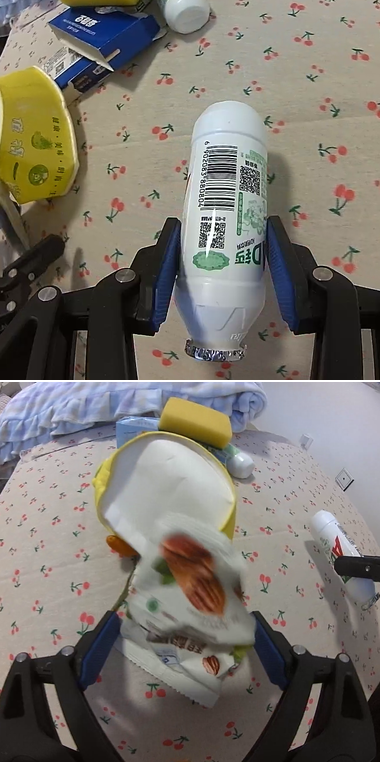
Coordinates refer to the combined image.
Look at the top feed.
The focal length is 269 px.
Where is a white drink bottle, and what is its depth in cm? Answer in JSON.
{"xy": [226, 198], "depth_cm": 10.6}
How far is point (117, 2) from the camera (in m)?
0.185
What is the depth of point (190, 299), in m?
0.091
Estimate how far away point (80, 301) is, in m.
0.067
